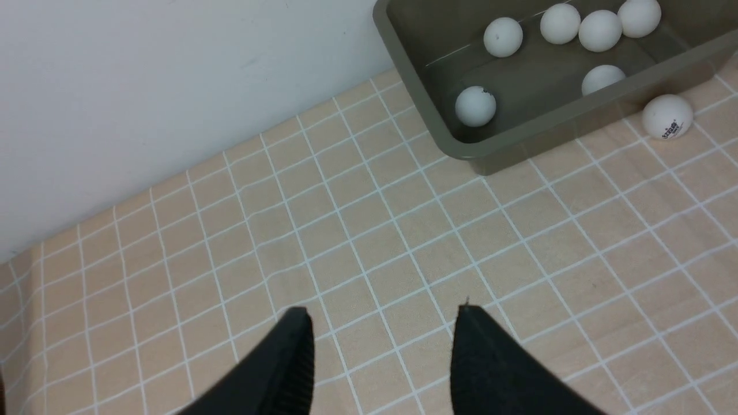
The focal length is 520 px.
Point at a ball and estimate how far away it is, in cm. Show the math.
Pixel: (475, 101)
Endpoints: (461, 121), (490, 92)
Apparent size = √((490 − 461)² + (121 − 92)²) = 41 px
Actual size ≈ 3.9 cm
Depth = focal length × actual size / apparent size = 520 × 3.9 / 41 = 49.5 cm
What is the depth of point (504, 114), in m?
0.533
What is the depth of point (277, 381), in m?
0.085
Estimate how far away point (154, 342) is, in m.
0.517
